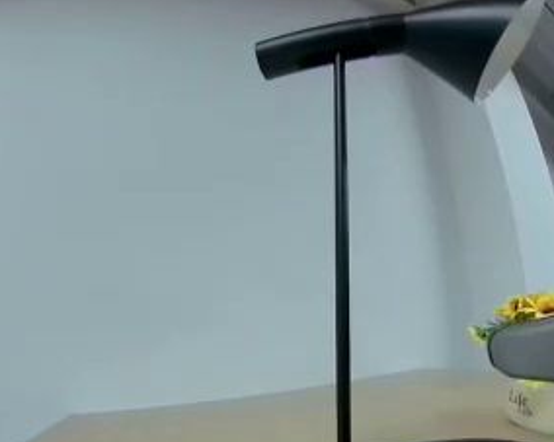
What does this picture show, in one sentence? It shows a black lamp with a slim pole against a pale wall, with a pot of yellow flowers off to the right.
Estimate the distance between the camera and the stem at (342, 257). 23.2 cm
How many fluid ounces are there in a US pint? 16 US fluid ounces
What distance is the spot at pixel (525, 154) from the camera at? 114.1 cm
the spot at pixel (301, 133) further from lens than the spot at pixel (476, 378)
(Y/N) Y
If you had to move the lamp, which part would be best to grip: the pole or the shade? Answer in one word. Pole
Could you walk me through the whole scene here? A black lamp with a thin upright pole and a cone-shaped shade stands in front of a plain, pale bluish-grey wall. A tan surface runs along the bottom, and at the right a white pot with lettering holds yellow flowers. A rounded grey part juts in from the right edge, partly covering the flowers and pot.
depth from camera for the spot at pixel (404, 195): 105.2 cm
